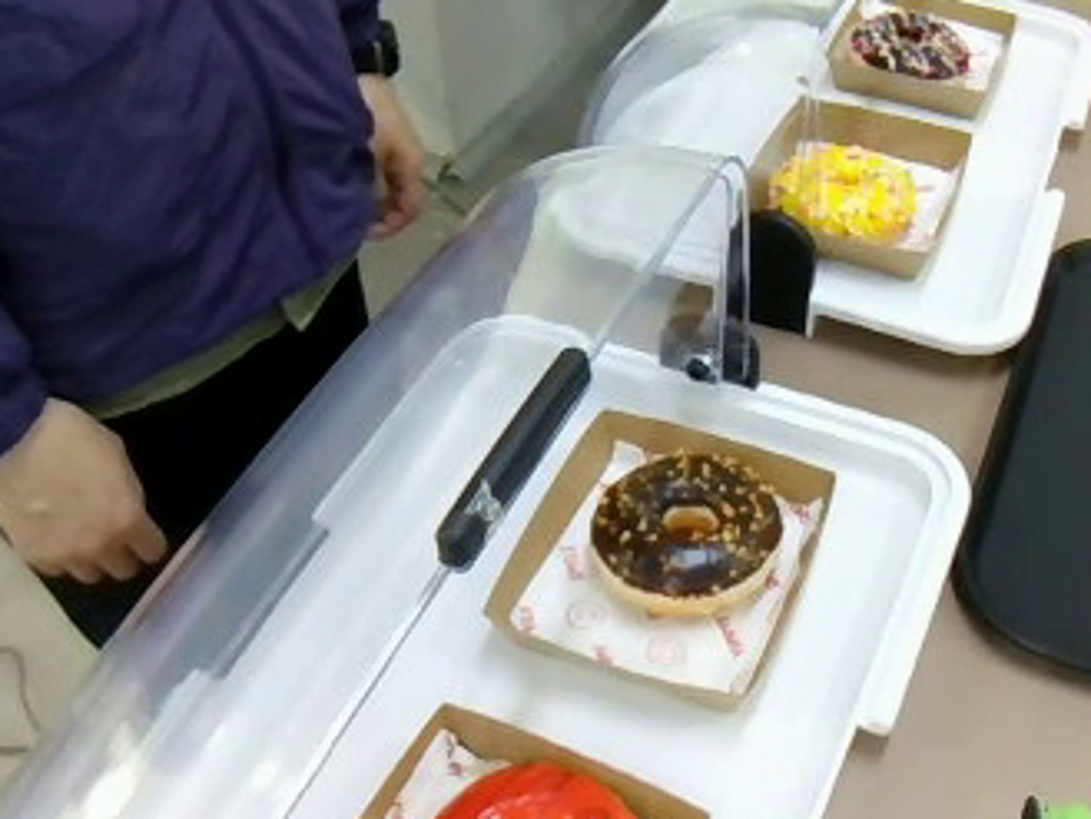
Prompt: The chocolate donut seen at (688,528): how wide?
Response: About 9.1 cm

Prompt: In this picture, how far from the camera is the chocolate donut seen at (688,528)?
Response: About 58.3 cm

